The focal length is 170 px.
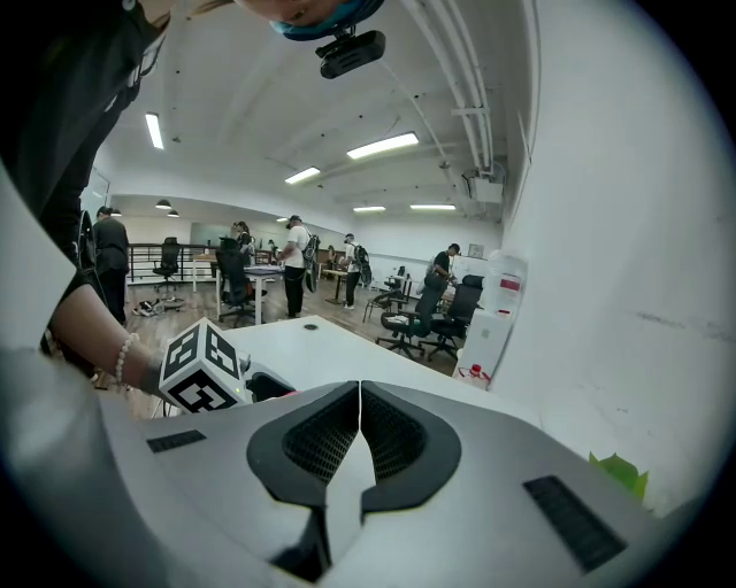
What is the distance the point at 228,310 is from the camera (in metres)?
2.23

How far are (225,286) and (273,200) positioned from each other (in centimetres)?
335.7

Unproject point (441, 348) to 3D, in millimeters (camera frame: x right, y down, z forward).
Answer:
(955, 724, 2097)

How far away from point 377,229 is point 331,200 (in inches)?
70.91

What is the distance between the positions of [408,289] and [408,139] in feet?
13.12

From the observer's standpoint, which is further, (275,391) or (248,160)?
(248,160)

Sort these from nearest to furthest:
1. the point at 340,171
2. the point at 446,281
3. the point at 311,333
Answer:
1. the point at 311,333
2. the point at 446,281
3. the point at 340,171

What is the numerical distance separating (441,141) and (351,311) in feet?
11.96

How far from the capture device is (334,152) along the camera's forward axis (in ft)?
10.30

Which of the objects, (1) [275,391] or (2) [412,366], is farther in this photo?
(2) [412,366]

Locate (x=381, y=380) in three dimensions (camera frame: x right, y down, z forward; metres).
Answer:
(0.036, 0.234, 0.431)

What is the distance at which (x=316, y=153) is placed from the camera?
126.20 inches

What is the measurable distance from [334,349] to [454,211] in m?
5.64

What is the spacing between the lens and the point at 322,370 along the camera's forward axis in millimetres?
439

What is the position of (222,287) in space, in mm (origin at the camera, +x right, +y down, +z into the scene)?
(-1860, -69, 1842)

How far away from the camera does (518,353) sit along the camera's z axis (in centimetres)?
70.7

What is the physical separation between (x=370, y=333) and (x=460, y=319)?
134.8cm

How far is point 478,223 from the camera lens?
4.58 metres

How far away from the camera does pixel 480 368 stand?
982mm

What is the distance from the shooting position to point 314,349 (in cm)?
53.0

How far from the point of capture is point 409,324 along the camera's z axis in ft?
5.85

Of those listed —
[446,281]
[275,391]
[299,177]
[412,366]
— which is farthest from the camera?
[299,177]

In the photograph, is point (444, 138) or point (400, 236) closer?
point (444, 138)
